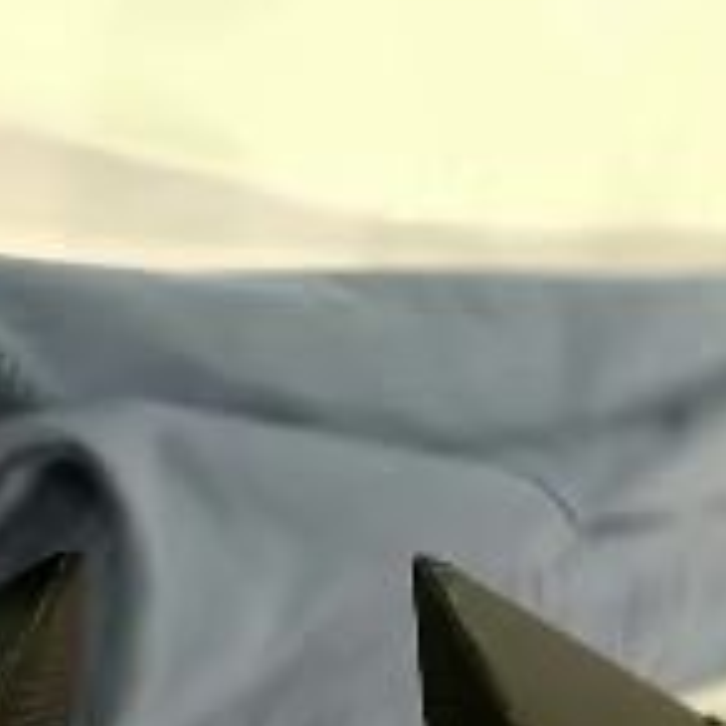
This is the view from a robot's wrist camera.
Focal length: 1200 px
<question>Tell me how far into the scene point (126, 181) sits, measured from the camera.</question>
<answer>21.8 cm</answer>
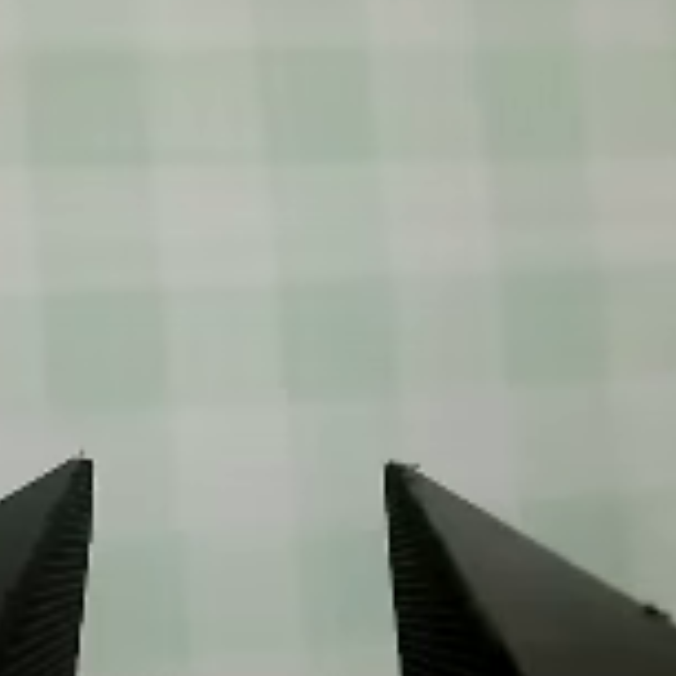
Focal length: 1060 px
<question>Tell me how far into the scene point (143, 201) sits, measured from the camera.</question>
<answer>34.1 cm</answer>
